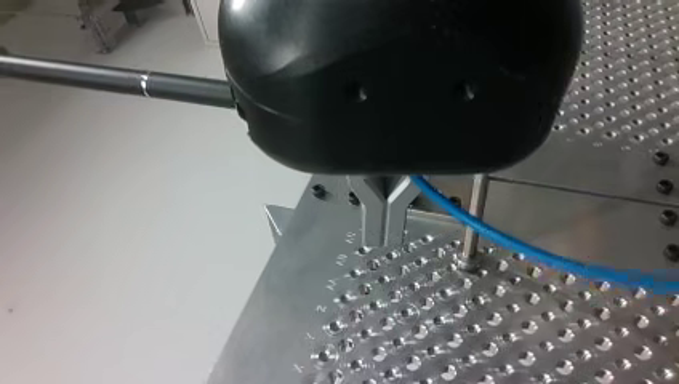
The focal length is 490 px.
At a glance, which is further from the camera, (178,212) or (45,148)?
(45,148)

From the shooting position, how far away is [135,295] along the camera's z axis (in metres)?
1.216

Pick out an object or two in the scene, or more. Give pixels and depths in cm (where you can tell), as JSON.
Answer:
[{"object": "tabletop", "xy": [417, 336], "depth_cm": 29.0}, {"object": "post", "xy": [470, 247], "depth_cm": 30.7}, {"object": "blue cable", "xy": [543, 258]}]

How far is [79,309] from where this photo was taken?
1201mm

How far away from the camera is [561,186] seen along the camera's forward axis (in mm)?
356

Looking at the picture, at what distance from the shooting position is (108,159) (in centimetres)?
155.6

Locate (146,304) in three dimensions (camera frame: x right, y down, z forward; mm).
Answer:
(-485, 239, 1194)

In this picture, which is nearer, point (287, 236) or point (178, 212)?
point (287, 236)

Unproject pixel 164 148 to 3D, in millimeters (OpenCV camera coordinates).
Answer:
(-580, -190, 1566)

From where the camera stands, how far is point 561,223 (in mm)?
333

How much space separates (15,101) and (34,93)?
7.2 cm

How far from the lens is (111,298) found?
1214 millimetres

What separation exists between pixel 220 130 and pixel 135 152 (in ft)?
0.907

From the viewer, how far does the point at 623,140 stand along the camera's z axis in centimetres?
38.4

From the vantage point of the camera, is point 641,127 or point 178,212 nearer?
point 641,127

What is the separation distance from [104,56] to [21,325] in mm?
1191

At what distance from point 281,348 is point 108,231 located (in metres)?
1.238

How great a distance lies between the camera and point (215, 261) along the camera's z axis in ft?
4.148
